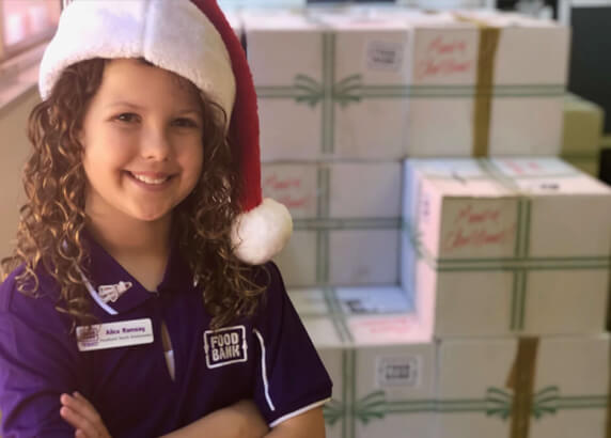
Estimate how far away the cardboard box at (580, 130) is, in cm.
235.7
